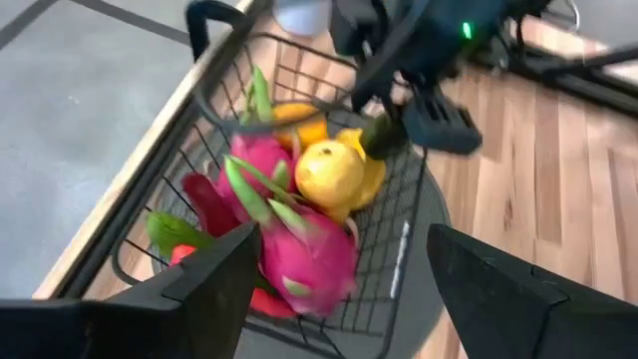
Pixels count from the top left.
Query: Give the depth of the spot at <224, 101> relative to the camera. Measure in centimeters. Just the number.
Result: 45.0
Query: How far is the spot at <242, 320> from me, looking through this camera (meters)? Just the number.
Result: 0.089
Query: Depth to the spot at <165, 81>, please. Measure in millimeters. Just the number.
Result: 1408
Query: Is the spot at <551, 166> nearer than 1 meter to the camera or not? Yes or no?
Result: Yes
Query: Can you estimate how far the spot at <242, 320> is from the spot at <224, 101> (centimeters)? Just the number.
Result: 40.7
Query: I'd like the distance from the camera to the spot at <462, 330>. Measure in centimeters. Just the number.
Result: 8.7
